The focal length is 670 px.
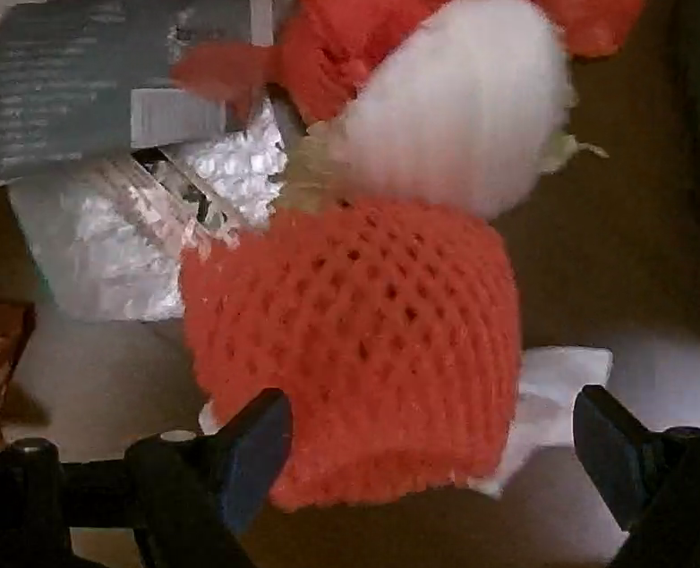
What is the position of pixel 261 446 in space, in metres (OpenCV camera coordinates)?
(-0.016, 0.029, 0.115)

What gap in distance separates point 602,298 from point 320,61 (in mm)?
130

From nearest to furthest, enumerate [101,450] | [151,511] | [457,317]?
1. [151,511]
2. [457,317]
3. [101,450]

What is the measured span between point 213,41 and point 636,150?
151 millimetres

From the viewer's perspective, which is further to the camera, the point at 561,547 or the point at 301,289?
the point at 561,547

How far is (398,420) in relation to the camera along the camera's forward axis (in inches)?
5.84

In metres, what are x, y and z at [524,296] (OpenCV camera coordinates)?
(0.059, 0.005, 0.221)

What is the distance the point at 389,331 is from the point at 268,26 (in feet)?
0.350

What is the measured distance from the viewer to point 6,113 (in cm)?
15.4

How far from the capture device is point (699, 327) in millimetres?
230

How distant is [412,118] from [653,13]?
0.126m

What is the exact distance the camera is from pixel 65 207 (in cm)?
18.7

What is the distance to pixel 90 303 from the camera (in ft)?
0.642

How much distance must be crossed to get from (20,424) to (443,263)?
6.17 inches

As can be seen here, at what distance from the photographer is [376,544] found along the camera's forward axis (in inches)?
8.84

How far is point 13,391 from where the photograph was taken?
0.206m

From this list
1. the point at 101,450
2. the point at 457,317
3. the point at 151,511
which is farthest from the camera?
the point at 101,450

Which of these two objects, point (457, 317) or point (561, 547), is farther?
point (561, 547)

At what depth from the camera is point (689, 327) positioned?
23.0cm

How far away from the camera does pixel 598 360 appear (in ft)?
0.719

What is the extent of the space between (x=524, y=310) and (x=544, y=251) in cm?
2.1

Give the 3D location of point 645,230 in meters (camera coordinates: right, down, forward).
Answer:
(0.107, -0.019, 0.224)
